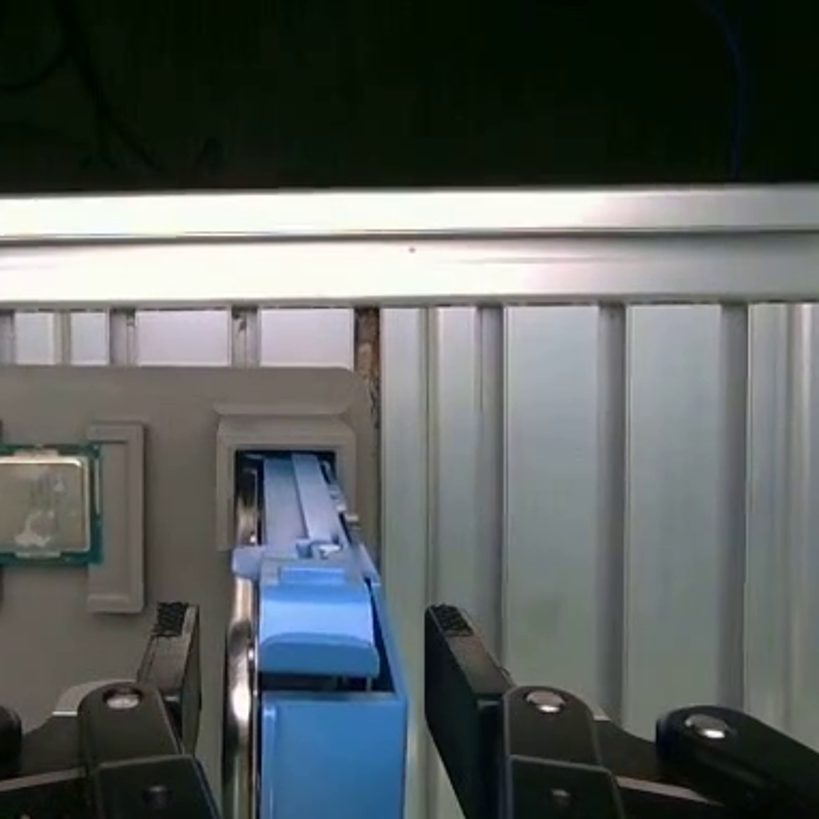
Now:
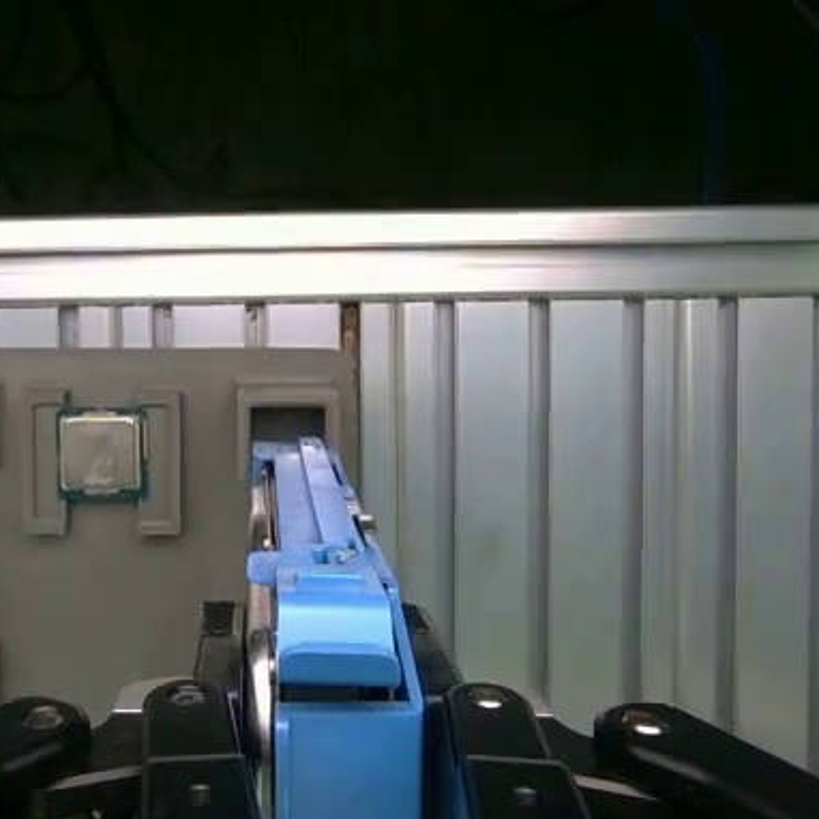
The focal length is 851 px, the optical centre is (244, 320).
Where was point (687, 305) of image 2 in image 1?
[803, 311]
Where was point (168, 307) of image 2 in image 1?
[131, 313]
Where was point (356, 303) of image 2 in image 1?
[375, 308]
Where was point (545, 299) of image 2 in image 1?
[621, 303]
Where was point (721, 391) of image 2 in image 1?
out of view
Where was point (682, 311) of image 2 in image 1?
[798, 318]
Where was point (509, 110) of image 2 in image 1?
[521, 99]
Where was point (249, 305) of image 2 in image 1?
[237, 310]
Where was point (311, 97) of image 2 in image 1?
[309, 84]
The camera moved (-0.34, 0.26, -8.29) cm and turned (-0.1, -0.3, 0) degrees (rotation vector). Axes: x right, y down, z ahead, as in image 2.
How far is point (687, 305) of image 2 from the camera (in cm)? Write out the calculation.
Same point in image 1: (803, 311)
Lens distortion: small
Without the rotation = (803, 311) rotated by (0.1, 0.3, 0) degrees = (809, 309)
Disparity in x = 809 − 687 = 122 px
Pixels from centre = 809 − 244 = 565 px
Depth = (focal length × move right − pixels from centre × move ahead) ÷ disparity = (851 × (-0.34) − 565 × (-8.29)) ÷ 122 = (-289.34 − (-4683.85)) ÷ 122 = 4394.51 ÷ 122 = 36.0 cm
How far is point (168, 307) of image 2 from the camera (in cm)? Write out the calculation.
Same point in image 1: (131, 313)
Lens distortion: small
Without the rotation = (131, 313) rotated by (0.1, 0.3, 0) degrees = (136, 312)
Disparity in x = 136 − 168 = -32 px
Pixels from centre = 136 − 244 = -108 px
Depth = (focal length × move right − pixels from centre × move ahead) ÷ disparity = (851 × (-0.34) − (-108) × (-8.29)) ÷ (-32) = (-289.34 − 895.32) ÷ (-32) = -1184.66 ÷ (-32) = 37.0 cm
